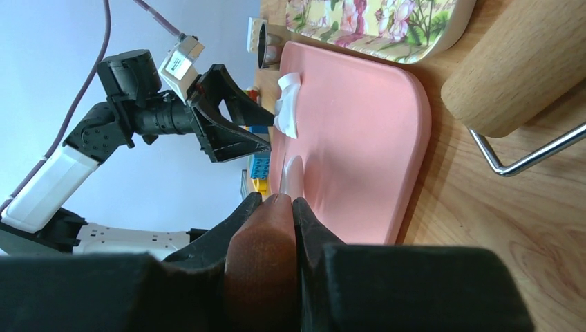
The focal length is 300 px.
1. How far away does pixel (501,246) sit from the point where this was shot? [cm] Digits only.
11.8
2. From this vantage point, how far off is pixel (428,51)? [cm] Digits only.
13.4
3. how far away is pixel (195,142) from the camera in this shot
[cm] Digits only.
83.5
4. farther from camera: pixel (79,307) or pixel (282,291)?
pixel (282,291)
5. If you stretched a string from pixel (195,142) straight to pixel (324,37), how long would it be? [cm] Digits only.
64.9
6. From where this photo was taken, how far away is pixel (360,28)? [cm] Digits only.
22.5
